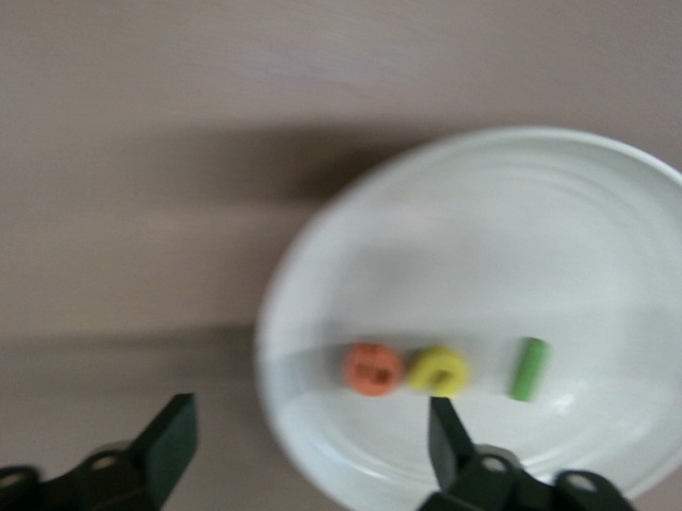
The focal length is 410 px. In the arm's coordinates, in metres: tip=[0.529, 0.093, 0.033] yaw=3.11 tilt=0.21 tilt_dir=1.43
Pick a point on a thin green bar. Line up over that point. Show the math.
Thin green bar: pixel (534, 357)
Spot straight below the gripper: (321, 365)
Offset right in the picture ≈ 0.098 m
Offset up in the picture ≈ 0.004 m
Picture right, in the arm's axes = (cos(yaw), sin(yaw)) = (cos(3.11), sin(3.11)) = (-1.000, 0.032)
Picture up, in the arm's axes = (-sin(yaw), cos(yaw)) = (-0.032, -1.000)
Move = offset right · picture right + offset up · picture up = 0.098 · (-1.000, 0.032) + 0.004 · (-0.032, -1.000) = (-0.098, -0.001) m
Goal = tip + move = (0.529, 0.093) + (-0.098, -0.001) = (0.431, 0.092) m
Length of the move = √((-0.098)² + (-0.001)²) = 0.098 m
Lined up already (within 0.02 m)? 0.098 ≥ 0.02, so no
